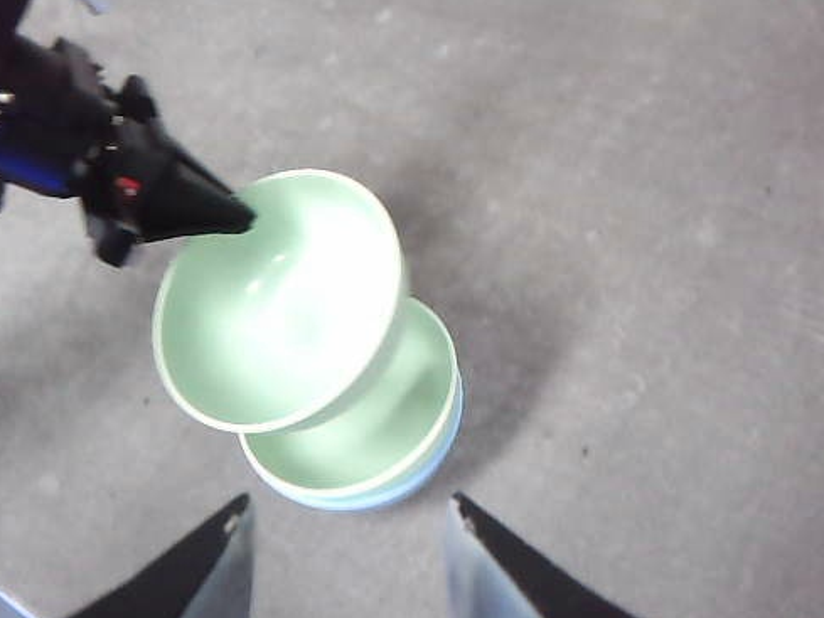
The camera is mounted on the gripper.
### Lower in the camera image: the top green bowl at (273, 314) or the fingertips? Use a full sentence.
The fingertips are lower in the camera image.

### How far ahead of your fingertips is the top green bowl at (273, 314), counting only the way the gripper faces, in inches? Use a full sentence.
In the gripper's forward direction, the gap from the tips to the top green bowl at (273, 314) measures 11.3 inches.

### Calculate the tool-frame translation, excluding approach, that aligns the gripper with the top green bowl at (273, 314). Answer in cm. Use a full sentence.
The sideways and vertical offset from the gripper's axis to the top green bowl at (273, 314) is 4.3 centimeters to the left and 5.3 centimeters down.

